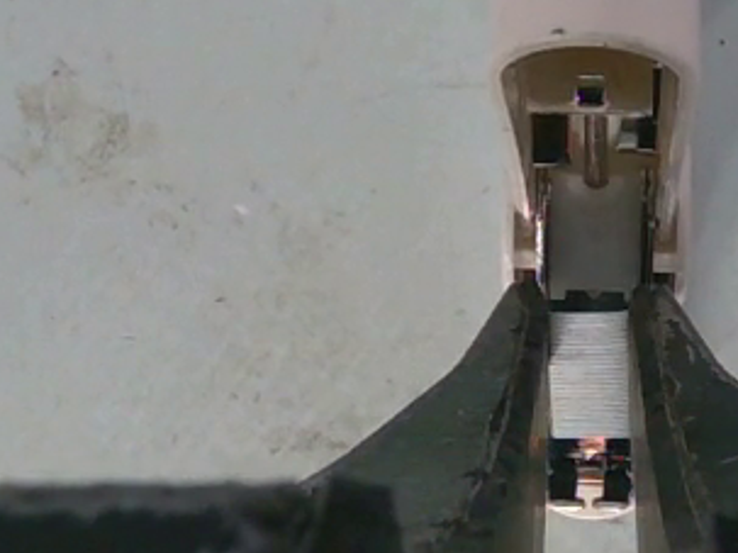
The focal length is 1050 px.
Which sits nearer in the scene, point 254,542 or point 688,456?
point 254,542

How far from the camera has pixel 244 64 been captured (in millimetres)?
176

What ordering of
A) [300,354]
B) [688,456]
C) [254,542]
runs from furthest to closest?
[300,354] → [688,456] → [254,542]

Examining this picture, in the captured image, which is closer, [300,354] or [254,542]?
[254,542]

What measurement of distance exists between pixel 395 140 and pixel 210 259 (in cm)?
3.8

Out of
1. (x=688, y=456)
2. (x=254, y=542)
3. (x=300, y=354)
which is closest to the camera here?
(x=254, y=542)

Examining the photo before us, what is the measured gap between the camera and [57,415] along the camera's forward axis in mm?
201

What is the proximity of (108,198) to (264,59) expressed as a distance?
0.119ft

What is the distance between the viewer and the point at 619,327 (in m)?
0.14

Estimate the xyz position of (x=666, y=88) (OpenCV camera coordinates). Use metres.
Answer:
(0.033, -0.021, 0.114)

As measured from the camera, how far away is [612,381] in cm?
15.0

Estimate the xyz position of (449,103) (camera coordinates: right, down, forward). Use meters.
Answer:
(0.013, -0.028, 0.170)

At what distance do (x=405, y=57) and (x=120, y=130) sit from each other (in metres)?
0.05

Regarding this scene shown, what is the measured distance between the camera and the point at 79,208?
189 millimetres

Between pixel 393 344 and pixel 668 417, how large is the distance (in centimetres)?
9.4

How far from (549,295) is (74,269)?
88 mm

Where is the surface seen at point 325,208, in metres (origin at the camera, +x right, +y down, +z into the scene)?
(-0.006, -0.012, 0.180)

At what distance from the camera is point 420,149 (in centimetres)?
17.3

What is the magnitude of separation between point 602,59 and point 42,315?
121 mm

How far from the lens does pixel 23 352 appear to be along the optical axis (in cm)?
19.9

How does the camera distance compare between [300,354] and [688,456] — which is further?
[300,354]

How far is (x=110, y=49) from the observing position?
0.18m

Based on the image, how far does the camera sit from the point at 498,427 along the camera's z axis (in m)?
0.10
